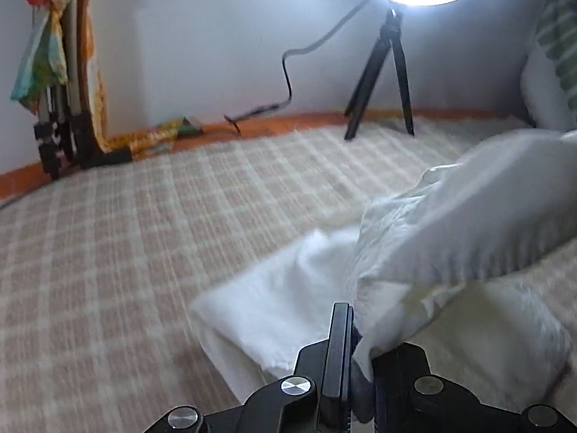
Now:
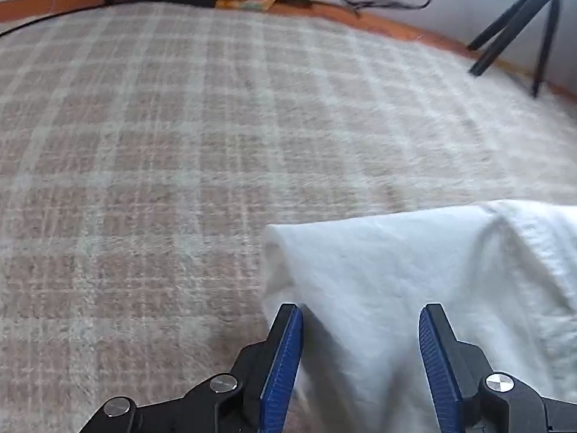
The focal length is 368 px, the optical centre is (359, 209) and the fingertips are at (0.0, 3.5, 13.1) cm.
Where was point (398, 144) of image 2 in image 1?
[281, 225]
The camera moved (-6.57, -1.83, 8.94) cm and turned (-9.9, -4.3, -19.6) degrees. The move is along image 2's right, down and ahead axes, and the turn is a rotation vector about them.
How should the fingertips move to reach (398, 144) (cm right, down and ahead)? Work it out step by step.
In image 1: (281, 225)
Lens distortion: small
Corrected for the turn = (281, 225) rotated by (9.9, 4.3, 19.6) degrees = (318, 140)
Parallax in x = 318 - 398 = -80 px
Pixels from centre = 318 - 359 = -41 px
Depth = (focal length * move right - pixels from centre * move ahead) / parallax = (368 * (-6.57) - (-41) * 8.94) / (-80) = (-2417.76 - (-366.54)) / (-80) = -2051.22 / (-80) = 25.6 cm
Right of the camera = (x - centre x) * depth / focal length = (398 - 359) * 25.6 / 368 = 2.7 cm
Down from the camera = (y - centre y) * depth / focal length = (144 - 209) * 25.6 / 368 = -4.5 cm
Offset = (right, down, depth) - fingertips = (2.7, -4.5, 25.6) - (0.0, 3.5, 13.1) = (2.7, -8.0, 12.5) cm
Is that point where the fingertips would close? no
